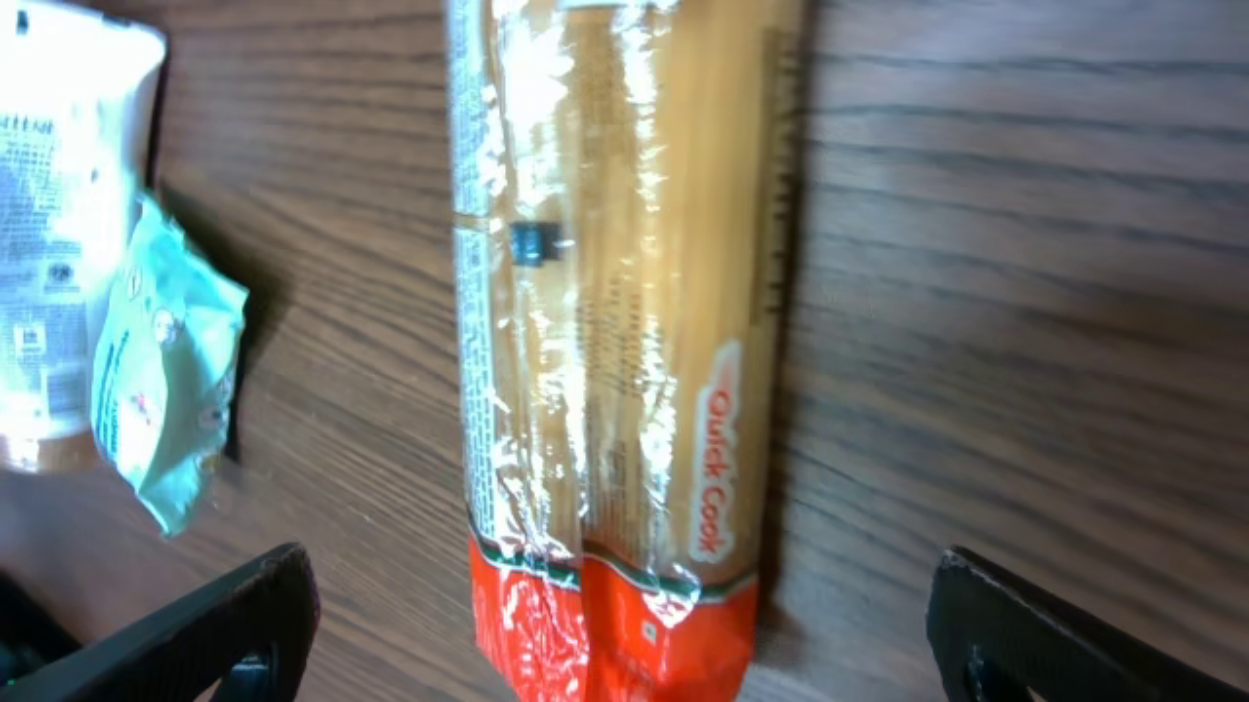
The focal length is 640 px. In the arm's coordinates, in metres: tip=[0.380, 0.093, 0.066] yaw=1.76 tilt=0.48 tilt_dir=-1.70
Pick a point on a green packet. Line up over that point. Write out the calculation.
Green packet: at (166, 351)
Spot straight below the gripper: (708, 469)
Offset right in the picture ≈ -0.206 m
Offset up in the picture ≈ -0.004 m
Picture right, in the arm's axes = (cos(yaw), sin(yaw)) = (cos(1.76), sin(1.76)) = (-0.188, 0.982)
Picture up, in the arm's axes = (-sin(yaw), cos(yaw)) = (-0.982, -0.188)
Move = offset right × picture right + offset up × picture up = -0.206 × (-0.188, 0.982) + (-0.004) × (-0.982, -0.188) = (0.043, -0.202) m
Goal = tip + move = (0.380, 0.093) + (0.043, -0.202) = (0.423, -0.109) m
Length of the move = √(0.043² + (-0.202)²) = 0.207 m
Lined up before the move (within 0.02 m)? 0.207 ≥ 0.02, so no
